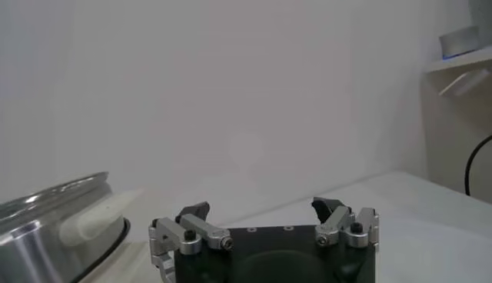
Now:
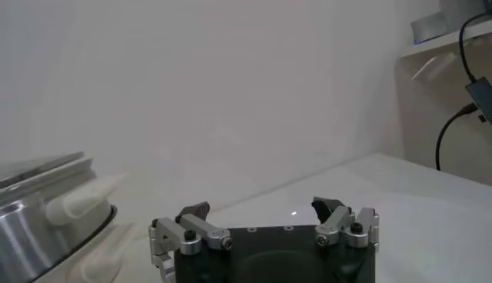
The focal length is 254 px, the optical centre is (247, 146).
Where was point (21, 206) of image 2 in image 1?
[38, 225]
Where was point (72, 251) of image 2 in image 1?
[86, 272]
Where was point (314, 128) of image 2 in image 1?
[332, 143]
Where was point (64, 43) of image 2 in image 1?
[88, 54]
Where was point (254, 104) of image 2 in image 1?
[271, 117]
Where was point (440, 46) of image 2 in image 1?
[472, 62]
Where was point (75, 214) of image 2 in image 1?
[88, 236]
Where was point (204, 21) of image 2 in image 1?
[224, 34]
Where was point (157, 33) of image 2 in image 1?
[177, 45]
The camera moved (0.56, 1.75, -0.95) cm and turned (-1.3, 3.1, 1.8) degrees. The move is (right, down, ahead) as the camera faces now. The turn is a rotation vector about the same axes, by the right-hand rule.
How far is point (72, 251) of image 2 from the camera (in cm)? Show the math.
Match in image 1: (86, 272)
Lens distortion: small
Without the rotation = (86, 272) rotated by (1.3, -3.1, -1.8) degrees = (72, 275)
Shift in y = 275 - 251 = 24 px
Pixels from centre = 275 - 146 = 129 px
Depth = (focal length * move down - pixels from centre * move ahead) / shift = (254 * 1.75 - 129 * (-0.95)) / 24 = (444.5 - (-122.55)) / 24 = 567.05 / 24 = 23.6 cm
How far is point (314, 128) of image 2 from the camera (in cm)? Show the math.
Match in image 1: (332, 143)
Lens distortion: small
Without the rotation = (332, 143) rotated by (1.3, -3.1, -1.8) degrees = (317, 135)
Shift in y = 135 - 128 = 7 px, too small to triangulate
Estimated depth ≈ 59.7 cm
